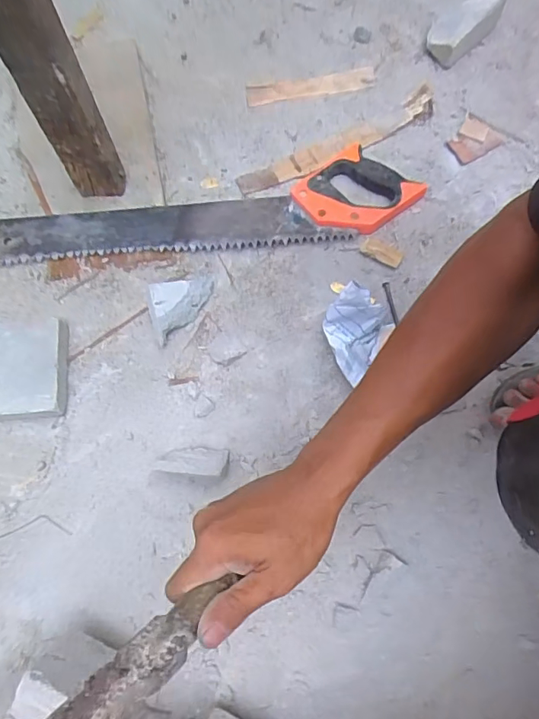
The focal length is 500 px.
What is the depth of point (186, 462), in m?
0.546
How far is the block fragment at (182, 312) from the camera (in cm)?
61.4
